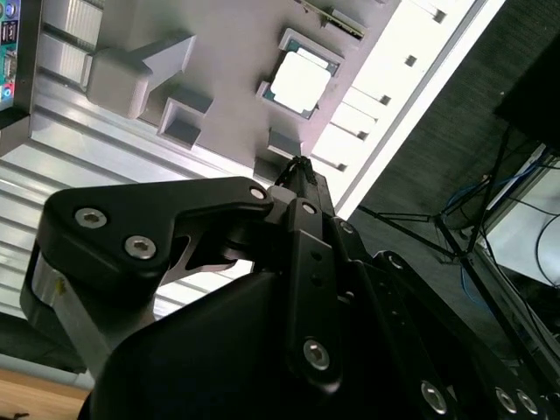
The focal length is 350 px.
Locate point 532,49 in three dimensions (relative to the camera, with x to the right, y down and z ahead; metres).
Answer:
(0.788, -0.491, 1.065)

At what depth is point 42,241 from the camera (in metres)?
0.076

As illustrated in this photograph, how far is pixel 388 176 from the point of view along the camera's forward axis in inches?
51.64

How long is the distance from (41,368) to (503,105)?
155.5 centimetres

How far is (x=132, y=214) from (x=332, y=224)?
0.072 m

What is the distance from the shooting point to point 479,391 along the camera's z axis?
8.4 centimetres

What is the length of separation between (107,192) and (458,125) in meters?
1.332

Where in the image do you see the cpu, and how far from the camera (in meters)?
(299, 83), 0.301 meters

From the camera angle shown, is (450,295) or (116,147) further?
(450,295)

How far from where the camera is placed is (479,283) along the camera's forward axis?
3.186ft

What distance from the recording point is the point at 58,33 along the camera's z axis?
0.996 feet

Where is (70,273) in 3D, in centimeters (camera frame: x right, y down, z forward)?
(-4.5, 1.4, 7.5)

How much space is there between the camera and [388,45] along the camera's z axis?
0.997 feet

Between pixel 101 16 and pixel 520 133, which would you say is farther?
pixel 520 133

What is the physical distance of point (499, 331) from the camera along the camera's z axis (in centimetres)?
177.5

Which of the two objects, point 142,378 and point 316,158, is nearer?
point 142,378

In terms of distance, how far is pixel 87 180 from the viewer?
0.380m

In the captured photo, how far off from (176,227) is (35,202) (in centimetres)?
39.6
